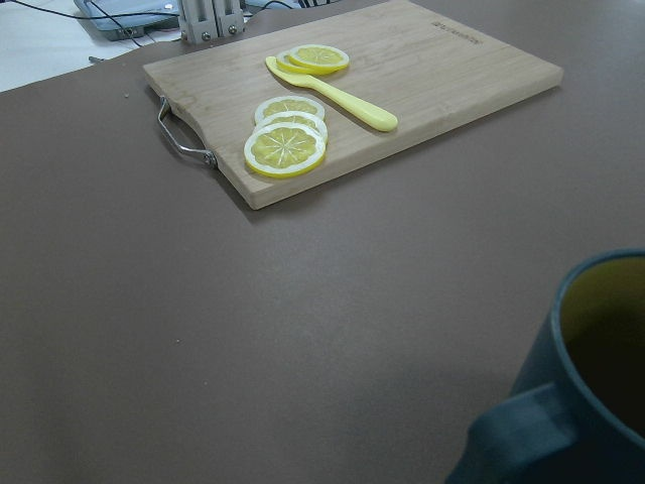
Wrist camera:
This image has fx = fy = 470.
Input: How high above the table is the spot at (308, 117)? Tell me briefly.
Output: It's 2.6 centimetres up.
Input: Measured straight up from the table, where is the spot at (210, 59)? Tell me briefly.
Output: Its height is 1.6 centimetres.
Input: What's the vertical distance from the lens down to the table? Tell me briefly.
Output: The camera is at 21.9 centimetres.
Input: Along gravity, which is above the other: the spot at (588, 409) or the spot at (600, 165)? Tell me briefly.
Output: It's the spot at (588, 409).
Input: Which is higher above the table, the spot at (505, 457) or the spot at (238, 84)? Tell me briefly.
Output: It's the spot at (505, 457).
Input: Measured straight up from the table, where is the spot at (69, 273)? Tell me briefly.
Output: Its height is 0.0 centimetres.
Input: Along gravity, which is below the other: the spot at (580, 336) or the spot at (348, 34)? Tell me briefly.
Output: The spot at (348, 34) is lower.
